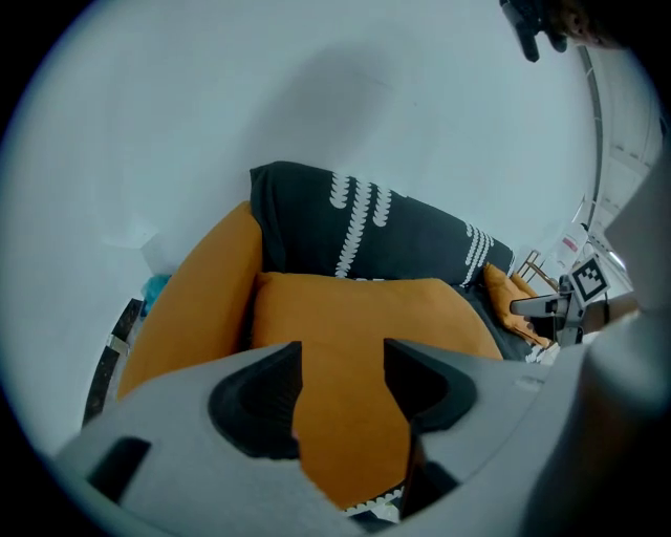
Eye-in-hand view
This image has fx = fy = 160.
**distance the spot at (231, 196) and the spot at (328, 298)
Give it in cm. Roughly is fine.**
40 centimetres

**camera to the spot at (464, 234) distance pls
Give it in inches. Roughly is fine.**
22 inches

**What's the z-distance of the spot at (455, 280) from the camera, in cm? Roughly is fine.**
64 centimetres

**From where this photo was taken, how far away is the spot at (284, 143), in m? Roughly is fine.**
0.33 metres

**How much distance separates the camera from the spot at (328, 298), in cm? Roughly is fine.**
27 centimetres

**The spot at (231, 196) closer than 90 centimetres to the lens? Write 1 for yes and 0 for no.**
1

